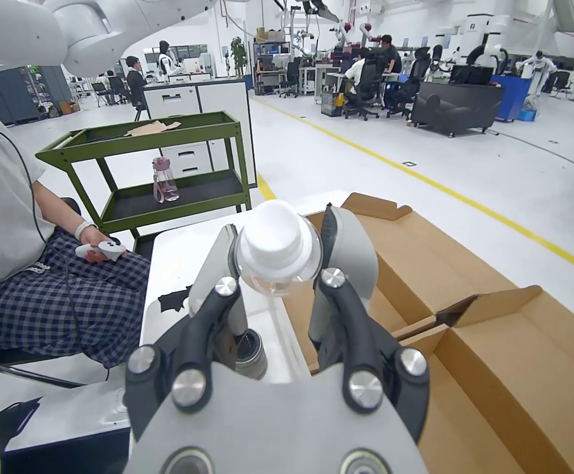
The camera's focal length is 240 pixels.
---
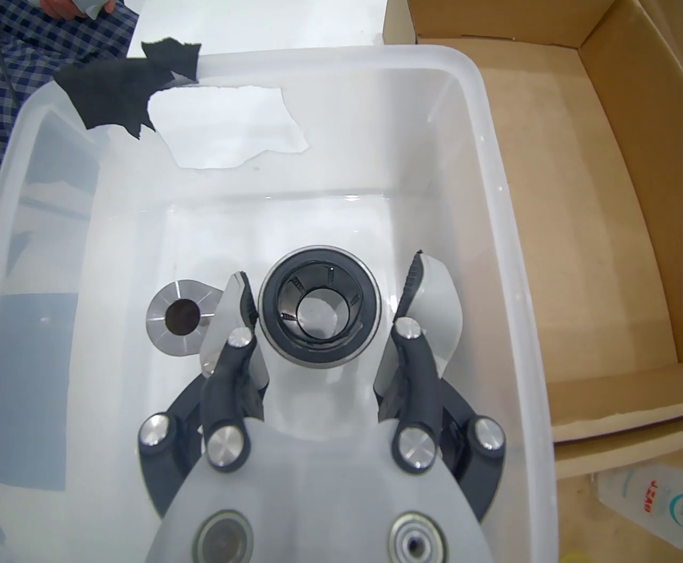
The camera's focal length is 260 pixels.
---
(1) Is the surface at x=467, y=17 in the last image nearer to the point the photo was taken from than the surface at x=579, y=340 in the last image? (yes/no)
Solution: No.
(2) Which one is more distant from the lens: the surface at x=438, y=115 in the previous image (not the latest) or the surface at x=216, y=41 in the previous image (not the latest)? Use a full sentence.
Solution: From the camera's viewpoint, the farther of the surface at x=438, y=115 in the previous image (not the latest) and the surface at x=216, y=41 in the previous image (not the latest) is the surface at x=216, y=41 in the previous image (not the latest).
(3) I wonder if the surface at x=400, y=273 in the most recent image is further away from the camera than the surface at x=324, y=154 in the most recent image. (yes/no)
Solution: Yes.
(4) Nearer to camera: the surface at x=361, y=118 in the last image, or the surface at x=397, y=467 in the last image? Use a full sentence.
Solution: In the comparison between the surface at x=361, y=118 in the last image and the surface at x=397, y=467 in the last image, the closer to the camera is the surface at x=397, y=467 in the last image.
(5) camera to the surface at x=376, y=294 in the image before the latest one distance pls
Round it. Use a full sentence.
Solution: The estimated depth of the surface at x=376, y=294 in the image before the latest one from the camera is 0.5 m.
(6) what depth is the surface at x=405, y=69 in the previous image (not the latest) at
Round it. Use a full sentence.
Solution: The surface at x=405, y=69 in the previous image (not the latest) is at a depth of 3.7 m.
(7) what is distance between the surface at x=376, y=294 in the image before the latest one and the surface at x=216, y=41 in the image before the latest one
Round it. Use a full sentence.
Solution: The real-world distance between the surface at x=376, y=294 in the image before the latest one and the surface at x=216, y=41 in the image before the latest one is approximately 6.8 m.
